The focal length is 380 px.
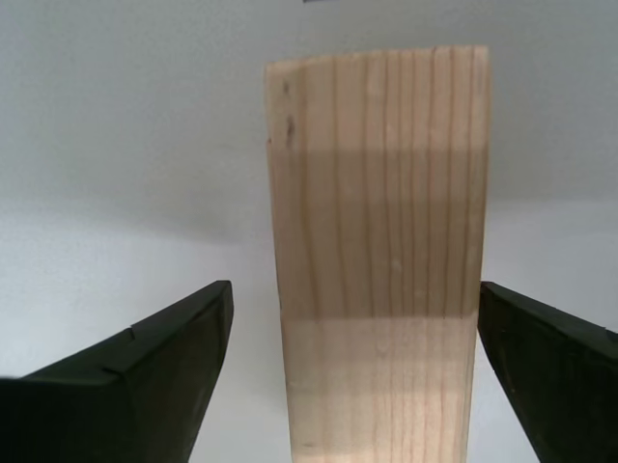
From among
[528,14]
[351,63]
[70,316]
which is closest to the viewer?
[351,63]

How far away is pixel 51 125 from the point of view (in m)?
0.120

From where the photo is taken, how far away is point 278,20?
0.110 metres

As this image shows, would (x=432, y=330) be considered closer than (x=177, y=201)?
Yes

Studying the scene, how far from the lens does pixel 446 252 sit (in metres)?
0.061

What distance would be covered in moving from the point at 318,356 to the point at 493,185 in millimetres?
88

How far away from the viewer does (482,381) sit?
0.144 metres

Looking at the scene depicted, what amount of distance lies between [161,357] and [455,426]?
0.181 feet

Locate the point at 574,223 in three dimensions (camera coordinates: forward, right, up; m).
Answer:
(0.125, 0.085, 0.004)

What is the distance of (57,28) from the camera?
0.368ft

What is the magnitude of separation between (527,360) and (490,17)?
0.311 ft

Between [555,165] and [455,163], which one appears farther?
[555,165]

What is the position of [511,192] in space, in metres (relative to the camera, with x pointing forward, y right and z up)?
(0.123, 0.063, 0.014)

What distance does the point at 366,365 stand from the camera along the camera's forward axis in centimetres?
6.7

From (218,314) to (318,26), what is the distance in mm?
86

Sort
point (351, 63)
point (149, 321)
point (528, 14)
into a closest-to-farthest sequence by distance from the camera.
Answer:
point (351, 63) → point (149, 321) → point (528, 14)

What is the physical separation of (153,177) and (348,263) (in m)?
0.088

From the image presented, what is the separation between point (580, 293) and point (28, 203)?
0.631ft

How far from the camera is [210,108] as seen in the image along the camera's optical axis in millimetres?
117

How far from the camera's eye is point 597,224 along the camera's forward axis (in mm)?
125

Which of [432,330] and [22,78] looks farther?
[22,78]

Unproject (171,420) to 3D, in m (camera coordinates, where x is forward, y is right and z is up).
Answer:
(0.072, -0.028, -0.035)

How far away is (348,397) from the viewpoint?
6.8cm
